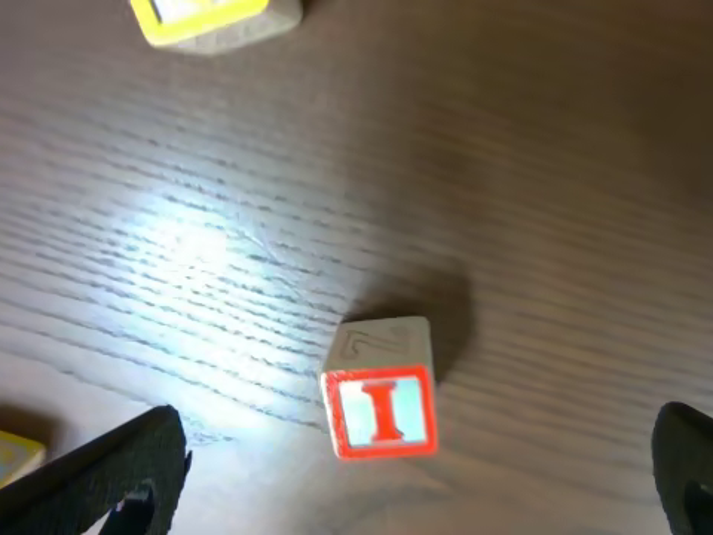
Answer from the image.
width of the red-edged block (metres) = 0.030
